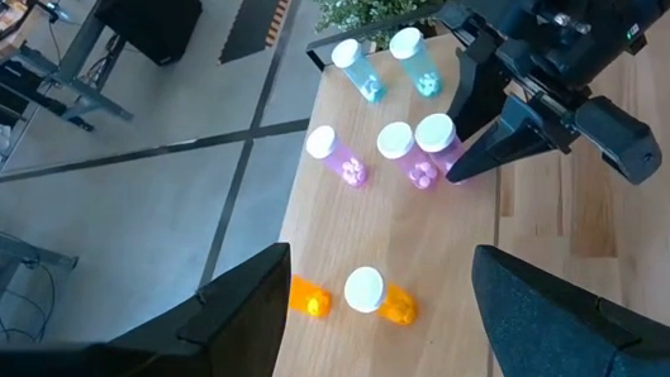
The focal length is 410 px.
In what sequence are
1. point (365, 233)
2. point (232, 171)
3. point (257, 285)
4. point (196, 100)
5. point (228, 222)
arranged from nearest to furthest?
point (257, 285), point (365, 233), point (228, 222), point (232, 171), point (196, 100)

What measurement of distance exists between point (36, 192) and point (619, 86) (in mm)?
4099

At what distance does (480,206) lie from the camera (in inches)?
11.43

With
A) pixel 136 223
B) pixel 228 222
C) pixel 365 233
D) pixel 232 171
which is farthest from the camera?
pixel 136 223

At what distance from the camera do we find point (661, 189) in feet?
1.176

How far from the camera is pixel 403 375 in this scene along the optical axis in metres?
0.269

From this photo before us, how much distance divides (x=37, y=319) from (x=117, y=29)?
2042 mm

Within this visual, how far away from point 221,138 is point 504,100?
7.472 ft

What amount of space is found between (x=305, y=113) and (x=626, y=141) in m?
1.945

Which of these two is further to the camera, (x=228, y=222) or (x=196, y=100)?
(x=196, y=100)

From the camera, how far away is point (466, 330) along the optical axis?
0.259 m

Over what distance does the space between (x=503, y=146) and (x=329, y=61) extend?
0.815ft

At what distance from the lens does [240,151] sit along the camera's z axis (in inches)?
89.13

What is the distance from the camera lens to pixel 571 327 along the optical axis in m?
0.065

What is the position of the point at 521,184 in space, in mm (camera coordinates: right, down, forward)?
(201, -5, 435)

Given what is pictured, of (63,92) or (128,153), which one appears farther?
(63,92)

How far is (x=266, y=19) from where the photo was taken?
281.1 cm

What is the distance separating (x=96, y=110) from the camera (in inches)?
141.76

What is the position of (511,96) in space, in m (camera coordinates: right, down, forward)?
(0.118, -0.062, 0.271)

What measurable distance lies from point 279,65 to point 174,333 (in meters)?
2.540

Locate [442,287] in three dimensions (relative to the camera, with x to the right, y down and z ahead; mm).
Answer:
(75, 69, 280)

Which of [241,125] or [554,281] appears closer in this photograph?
[554,281]

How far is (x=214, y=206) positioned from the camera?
2149 millimetres
